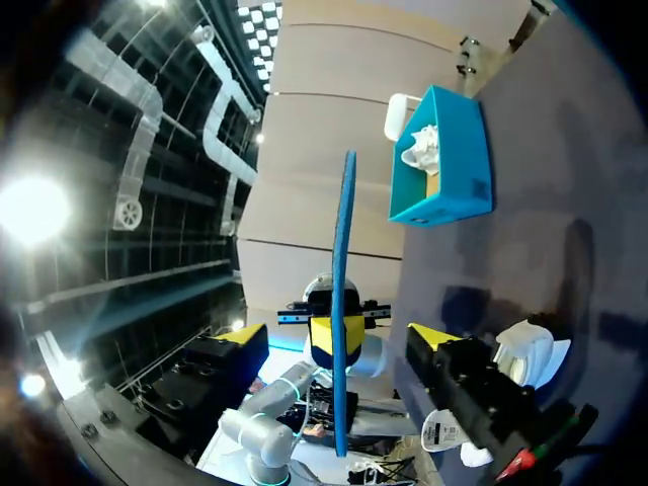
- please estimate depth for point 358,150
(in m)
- 1.76 metres
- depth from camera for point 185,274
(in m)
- 4.05 metres
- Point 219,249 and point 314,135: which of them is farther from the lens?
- point 219,249
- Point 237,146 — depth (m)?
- 4.71 metres
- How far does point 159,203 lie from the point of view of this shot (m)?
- 2.92 metres
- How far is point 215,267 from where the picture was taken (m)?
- 5.08 metres
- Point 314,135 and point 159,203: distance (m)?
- 3.41 metres
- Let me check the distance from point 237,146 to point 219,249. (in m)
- 2.82 metres
